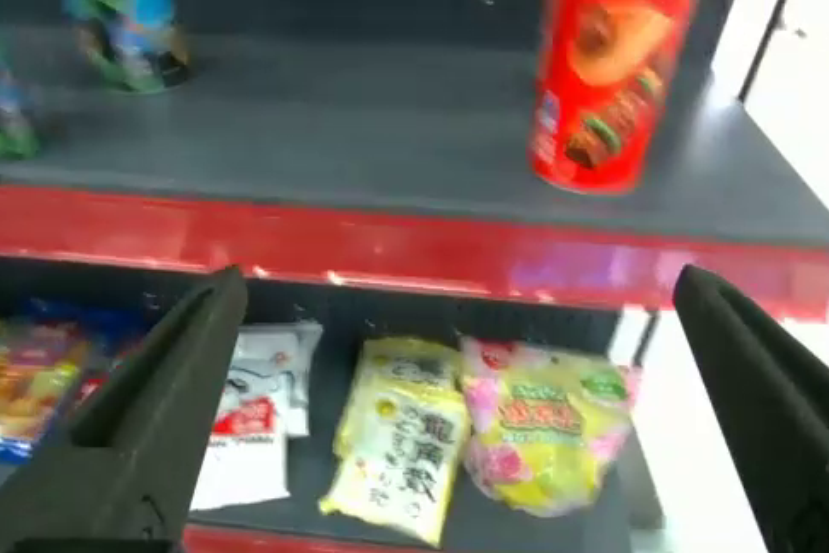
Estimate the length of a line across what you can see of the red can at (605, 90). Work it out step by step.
Physical span ≈ 6.2 cm
Endpoints: (540, 83), (664, 98)
Span in the image = sqrt((664 - 540)^2 + (98 - 83)^2) = 125 px
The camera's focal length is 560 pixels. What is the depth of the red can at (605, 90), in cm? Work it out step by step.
Depth = focal length * physical span / span in the image = 560 * 6.2 / 125 = 27.8 cm
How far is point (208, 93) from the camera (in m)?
0.427
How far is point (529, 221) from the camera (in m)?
0.296
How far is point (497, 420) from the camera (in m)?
0.577
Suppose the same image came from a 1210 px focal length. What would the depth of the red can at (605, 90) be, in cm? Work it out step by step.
Depth = focal length * physical span / span in the image = 1210 * 6.2 / 125 = 60.0 cm
